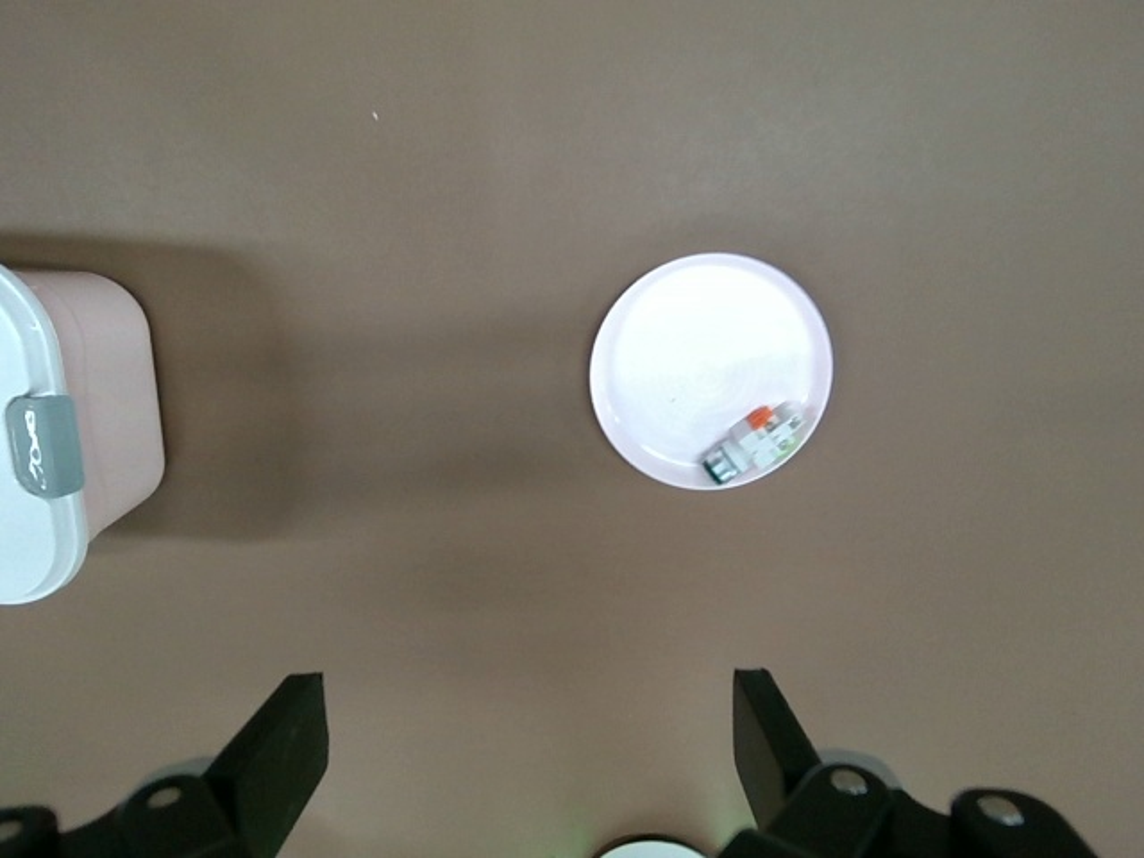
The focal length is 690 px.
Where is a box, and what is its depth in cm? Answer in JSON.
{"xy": [36, 447], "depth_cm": 42.7}
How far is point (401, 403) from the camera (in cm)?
56.9
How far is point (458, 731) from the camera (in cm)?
65.2
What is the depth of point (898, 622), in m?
0.59
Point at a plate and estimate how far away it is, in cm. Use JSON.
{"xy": [699, 349], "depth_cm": 54.1}
